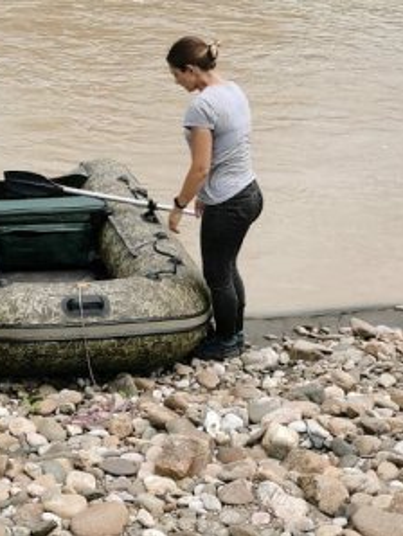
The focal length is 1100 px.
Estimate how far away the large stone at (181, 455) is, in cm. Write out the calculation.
Opposite edges: (153, 460), (209, 460)
Real size: about 22.1 cm
Size in the image = 209 - 153 = 56 px
Depth = focal length * real size / size in the image = 1100 * 22.1 / 56 = 434.1 cm
